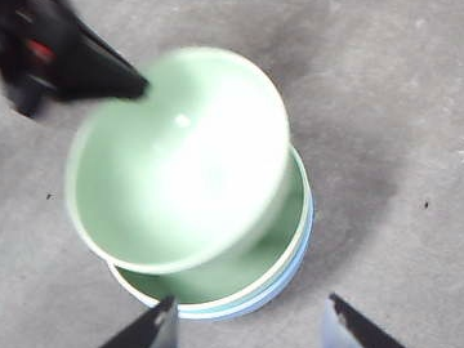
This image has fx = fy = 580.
is the gripper right of the top green bowl located at (178,181)
A: No
B: Yes
=> B
Along the direction of approach, how far does the top green bowl located at (178,181) lie ahead of the tips?
A: 22.5 cm
B: 83.9 cm
C: 43.4 cm
D: 11.6 cm
=> A
